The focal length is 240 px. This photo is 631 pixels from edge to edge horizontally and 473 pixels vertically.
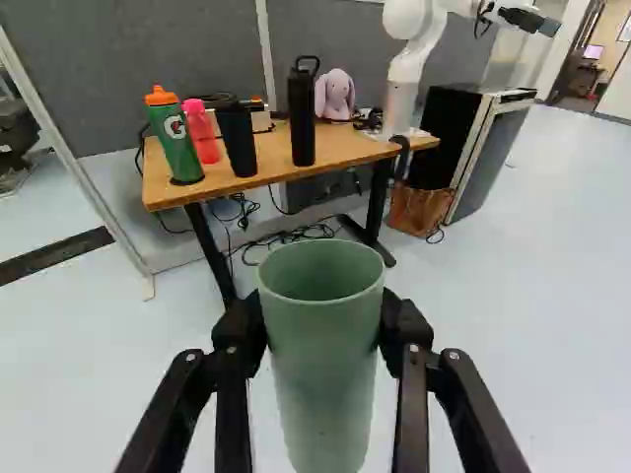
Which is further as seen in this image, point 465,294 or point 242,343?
point 465,294

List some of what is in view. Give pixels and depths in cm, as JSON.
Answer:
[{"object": "green cup", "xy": [324, 378], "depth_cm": 12.2}, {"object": "tall black bottle", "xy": [302, 116], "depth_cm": 67.2}, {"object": "wooden table", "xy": [349, 149], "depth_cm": 86.3}, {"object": "plush toy", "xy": [334, 96], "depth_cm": 105.8}, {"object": "pink bottle", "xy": [202, 133], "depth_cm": 70.1}, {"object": "black tumbler", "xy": [238, 139], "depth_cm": 63.4}]

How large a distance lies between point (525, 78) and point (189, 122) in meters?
2.960

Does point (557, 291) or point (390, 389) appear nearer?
point (390, 389)

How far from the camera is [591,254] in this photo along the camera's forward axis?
4.920 ft

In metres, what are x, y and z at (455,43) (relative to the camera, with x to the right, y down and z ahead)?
(0.864, -1.311, 1.485)

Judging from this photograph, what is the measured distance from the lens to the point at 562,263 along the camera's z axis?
4.724ft

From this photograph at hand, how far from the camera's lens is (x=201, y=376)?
0.114 meters

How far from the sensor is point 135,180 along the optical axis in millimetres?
1070

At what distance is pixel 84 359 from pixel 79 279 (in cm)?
56.7

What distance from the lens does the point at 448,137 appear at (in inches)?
56.77

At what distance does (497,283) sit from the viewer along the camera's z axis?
1.319m

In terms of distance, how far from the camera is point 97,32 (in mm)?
753

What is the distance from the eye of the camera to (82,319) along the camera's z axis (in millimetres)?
1064

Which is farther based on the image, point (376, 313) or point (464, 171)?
point (464, 171)

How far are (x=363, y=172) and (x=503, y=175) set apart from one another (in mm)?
1719

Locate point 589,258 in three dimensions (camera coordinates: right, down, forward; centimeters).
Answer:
(173.2, 8.1, 147.2)

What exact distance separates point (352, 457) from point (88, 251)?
2012mm
